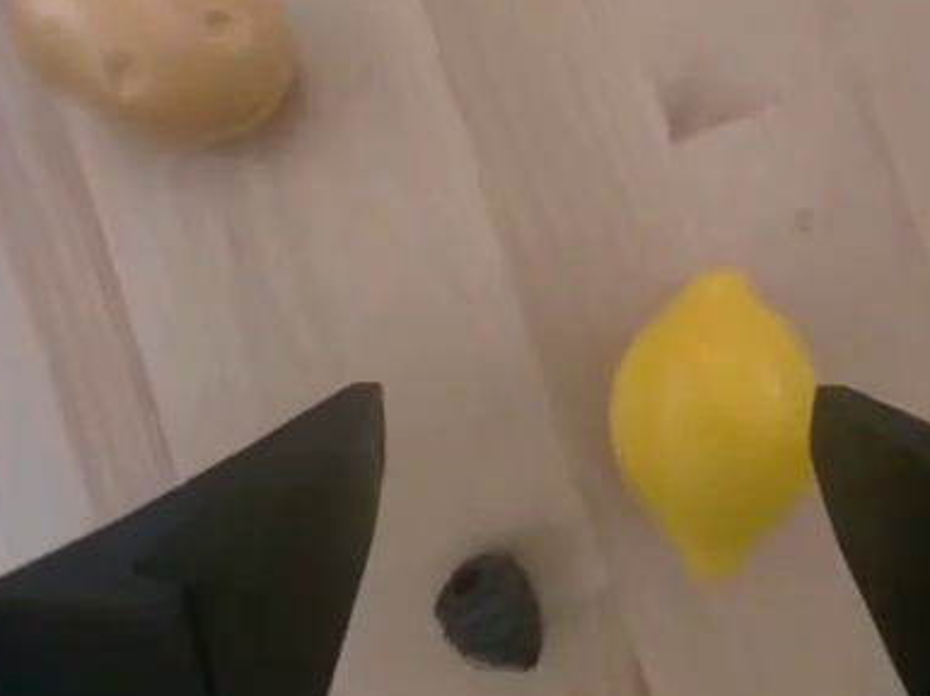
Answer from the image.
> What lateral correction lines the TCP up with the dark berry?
Left 2.1 centimetres.
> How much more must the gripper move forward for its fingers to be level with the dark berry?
3.8 centimetres.
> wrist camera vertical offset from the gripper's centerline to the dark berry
Down 6.9 centimetres.
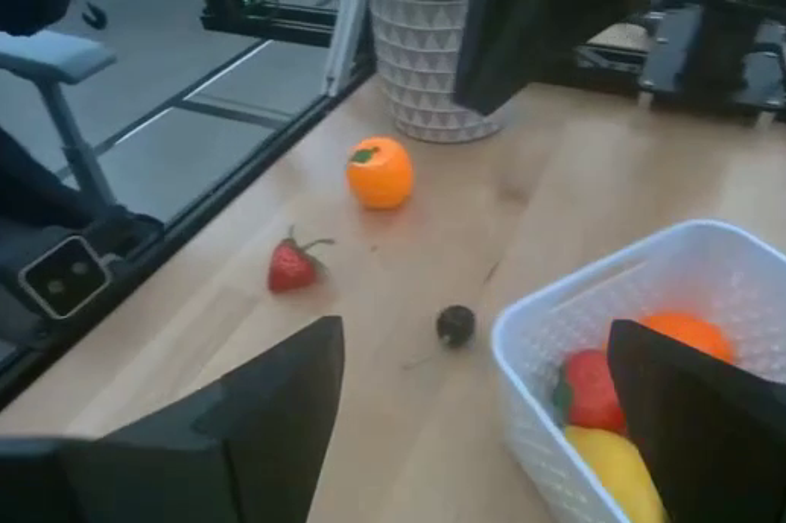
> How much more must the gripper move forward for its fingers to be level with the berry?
17.2 centimetres.
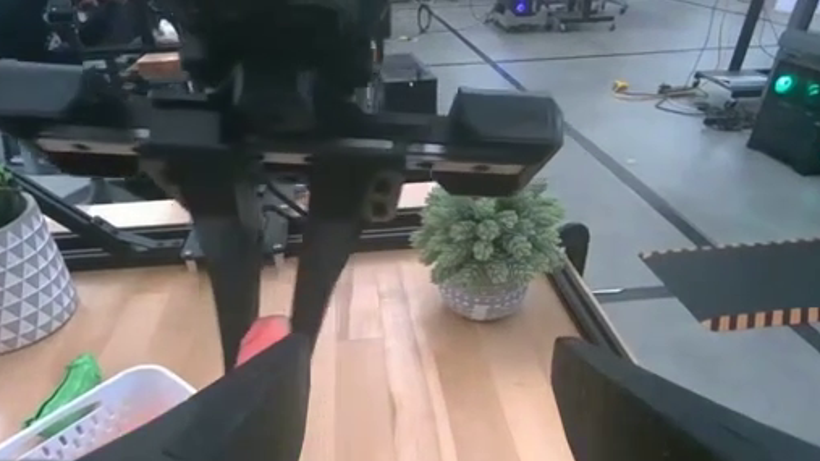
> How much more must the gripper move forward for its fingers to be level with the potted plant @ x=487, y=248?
35.4 centimetres.
